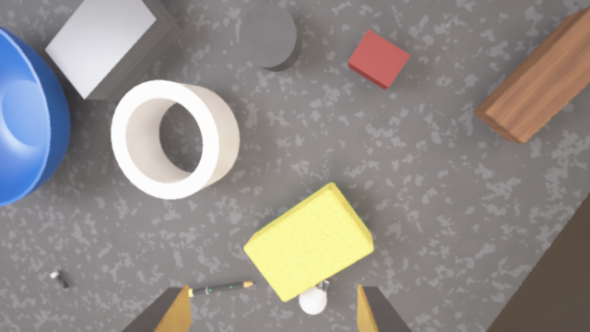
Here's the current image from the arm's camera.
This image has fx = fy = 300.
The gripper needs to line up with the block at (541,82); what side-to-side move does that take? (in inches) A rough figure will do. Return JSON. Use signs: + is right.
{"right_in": 7}
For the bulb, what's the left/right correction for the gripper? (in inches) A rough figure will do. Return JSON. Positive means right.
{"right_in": 1}
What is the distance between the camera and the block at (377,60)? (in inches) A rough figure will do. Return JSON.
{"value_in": 9}
